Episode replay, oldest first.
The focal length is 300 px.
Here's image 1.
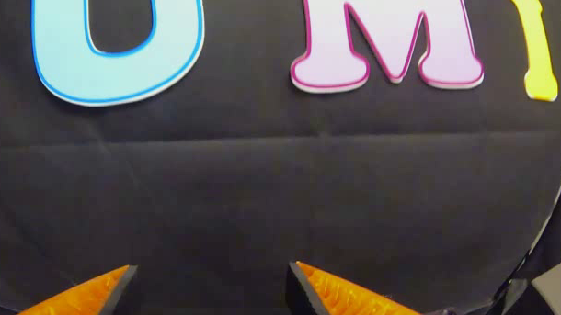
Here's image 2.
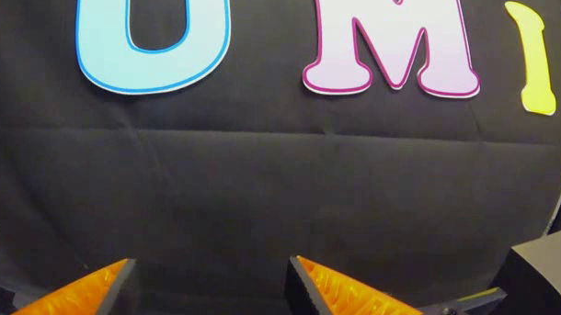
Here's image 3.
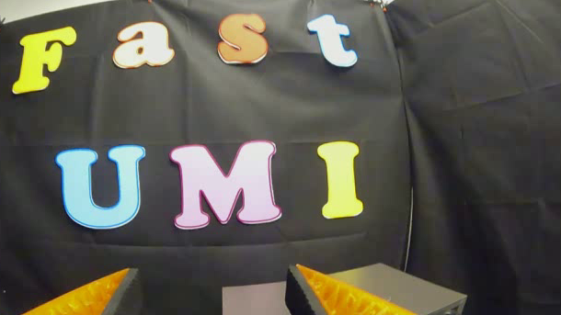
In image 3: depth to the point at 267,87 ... 1.103 meters
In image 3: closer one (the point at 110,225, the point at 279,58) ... The point at 110,225
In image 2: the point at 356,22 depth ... 0.441 meters
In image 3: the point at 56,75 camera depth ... 0.892 meters
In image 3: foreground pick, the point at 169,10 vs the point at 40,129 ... The point at 40,129
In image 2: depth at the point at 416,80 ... 0.466 meters
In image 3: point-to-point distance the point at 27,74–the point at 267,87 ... 0.997 meters
